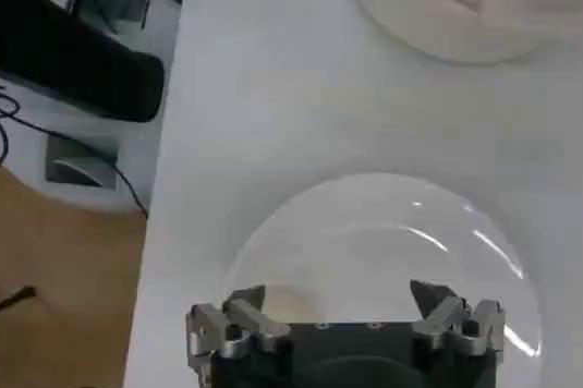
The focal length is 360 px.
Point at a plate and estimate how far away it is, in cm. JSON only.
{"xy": [372, 231], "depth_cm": 35.1}
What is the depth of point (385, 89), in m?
0.378
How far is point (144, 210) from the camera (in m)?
0.864
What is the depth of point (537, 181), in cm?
37.9
